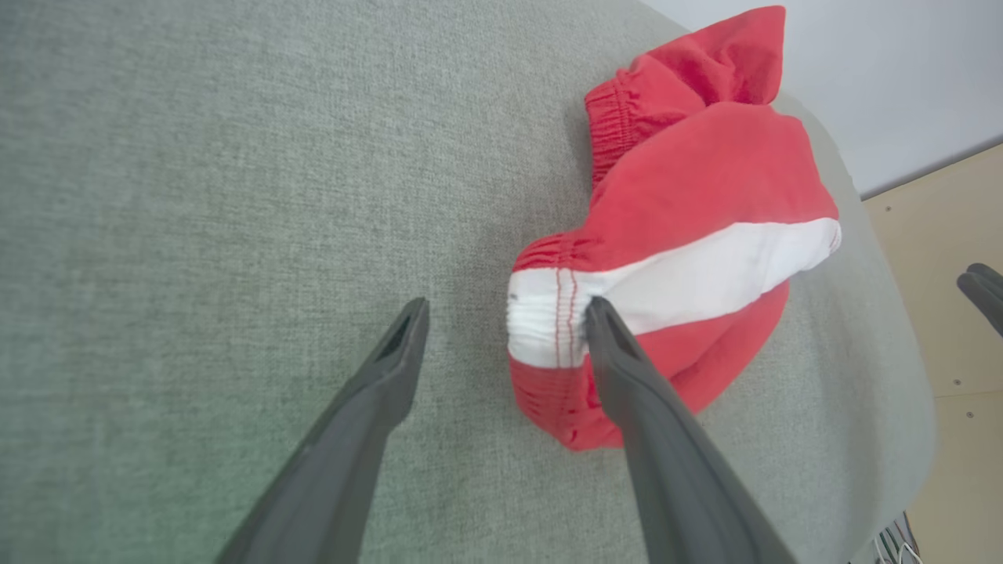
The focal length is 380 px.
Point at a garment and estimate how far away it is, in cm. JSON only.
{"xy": [711, 218], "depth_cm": 15.1}
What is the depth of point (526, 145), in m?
0.171
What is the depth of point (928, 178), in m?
0.917
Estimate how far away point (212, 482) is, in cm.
8.8
